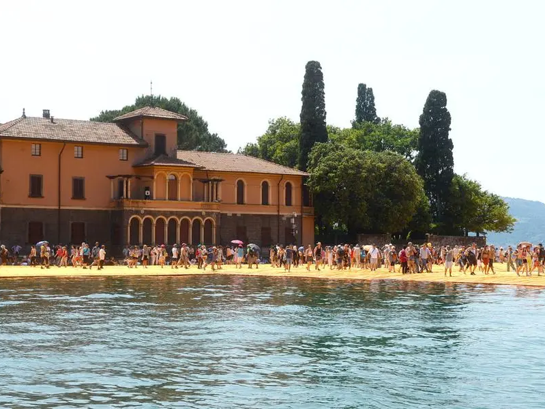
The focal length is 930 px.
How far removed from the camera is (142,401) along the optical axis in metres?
16.6

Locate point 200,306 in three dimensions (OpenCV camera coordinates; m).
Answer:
(-2.49, 3.56, 32.47)

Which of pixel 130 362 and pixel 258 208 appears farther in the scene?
pixel 258 208

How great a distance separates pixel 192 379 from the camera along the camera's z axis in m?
18.7

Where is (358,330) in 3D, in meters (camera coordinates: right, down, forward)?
(2.39, 3.49, 25.99)

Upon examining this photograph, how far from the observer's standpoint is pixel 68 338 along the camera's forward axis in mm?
23936

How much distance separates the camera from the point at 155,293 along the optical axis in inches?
1518

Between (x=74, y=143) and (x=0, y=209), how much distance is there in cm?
727

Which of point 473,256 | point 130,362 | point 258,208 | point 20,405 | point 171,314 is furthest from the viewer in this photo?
point 258,208

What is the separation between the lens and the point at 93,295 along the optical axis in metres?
36.6

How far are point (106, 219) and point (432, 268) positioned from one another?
2461 centimetres

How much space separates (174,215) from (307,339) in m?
44.9

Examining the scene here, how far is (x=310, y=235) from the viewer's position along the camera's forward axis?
75.9 meters

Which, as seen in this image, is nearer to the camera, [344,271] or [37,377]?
[37,377]

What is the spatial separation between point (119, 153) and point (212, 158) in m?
8.90

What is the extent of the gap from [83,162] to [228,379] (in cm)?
5063

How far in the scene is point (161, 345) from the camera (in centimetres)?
2301

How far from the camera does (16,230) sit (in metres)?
63.8

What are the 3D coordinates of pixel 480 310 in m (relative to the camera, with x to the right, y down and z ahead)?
(6.99, 3.55, 31.38)

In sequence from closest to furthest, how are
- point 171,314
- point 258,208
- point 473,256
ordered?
point 171,314 < point 473,256 < point 258,208

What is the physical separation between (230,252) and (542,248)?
74.5ft

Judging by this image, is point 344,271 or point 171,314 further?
point 344,271

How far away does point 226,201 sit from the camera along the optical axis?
7256cm
